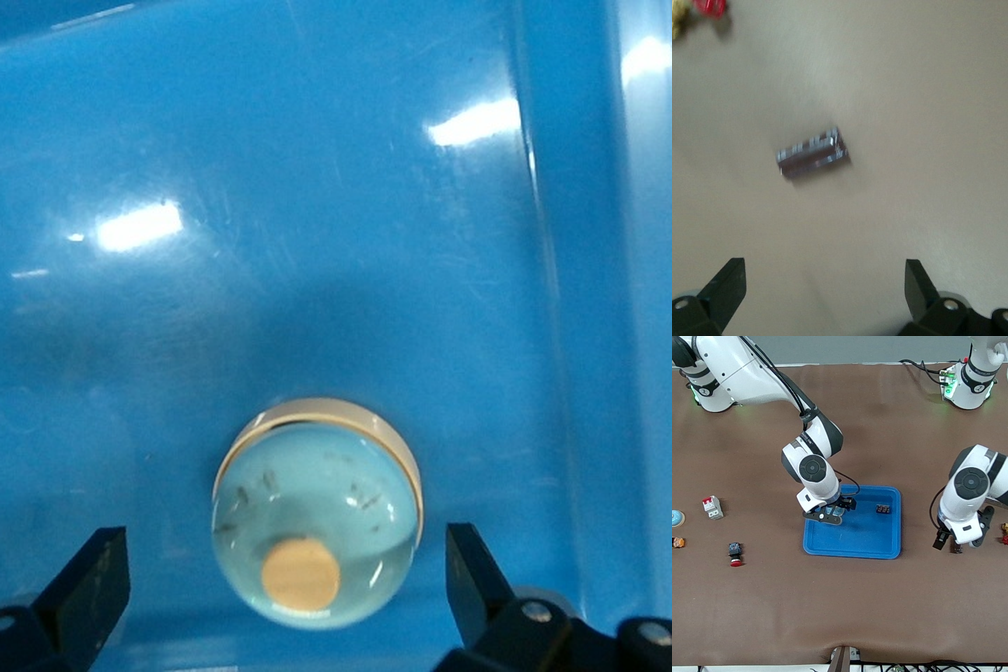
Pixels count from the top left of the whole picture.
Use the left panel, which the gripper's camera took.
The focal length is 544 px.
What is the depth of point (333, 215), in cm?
15.6
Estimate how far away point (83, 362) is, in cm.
17.5
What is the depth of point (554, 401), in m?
0.159
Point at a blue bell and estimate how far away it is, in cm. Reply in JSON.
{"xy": [317, 515], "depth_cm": 13.9}
